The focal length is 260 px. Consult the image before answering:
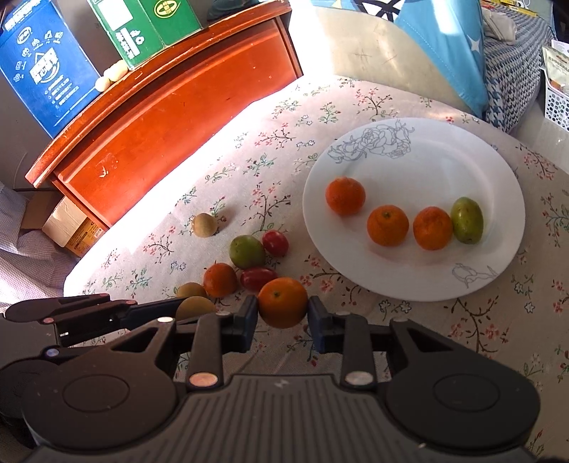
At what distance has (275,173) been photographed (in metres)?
0.294

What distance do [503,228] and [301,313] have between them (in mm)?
169

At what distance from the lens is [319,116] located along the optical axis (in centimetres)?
32.4

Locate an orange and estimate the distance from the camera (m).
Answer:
(283, 302), 0.138 m

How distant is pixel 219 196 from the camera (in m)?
0.307

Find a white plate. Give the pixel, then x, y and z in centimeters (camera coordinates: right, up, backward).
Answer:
[427, 150], at (14.7, 8.9, -22.6)

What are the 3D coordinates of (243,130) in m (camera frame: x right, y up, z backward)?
(-0.056, 0.163, -0.371)

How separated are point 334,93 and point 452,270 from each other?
11.96 inches

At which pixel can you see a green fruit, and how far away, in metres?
(467, 220), 0.154 metres

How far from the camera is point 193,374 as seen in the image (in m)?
0.057

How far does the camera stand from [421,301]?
0.500ft

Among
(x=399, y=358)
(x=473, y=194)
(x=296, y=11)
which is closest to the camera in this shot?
(x=399, y=358)

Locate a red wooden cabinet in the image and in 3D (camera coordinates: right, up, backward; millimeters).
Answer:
[171,107], at (-163, 196, -336)

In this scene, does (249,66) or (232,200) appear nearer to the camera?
(232,200)

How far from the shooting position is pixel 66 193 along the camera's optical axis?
305mm

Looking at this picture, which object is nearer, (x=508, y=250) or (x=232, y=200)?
(x=508, y=250)

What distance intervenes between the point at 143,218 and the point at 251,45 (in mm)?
320

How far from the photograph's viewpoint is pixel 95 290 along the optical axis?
294mm

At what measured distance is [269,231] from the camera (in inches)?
9.12

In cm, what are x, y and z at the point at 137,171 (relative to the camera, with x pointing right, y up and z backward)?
(-22.3, 10.5, -36.0)

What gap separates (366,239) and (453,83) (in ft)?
0.745
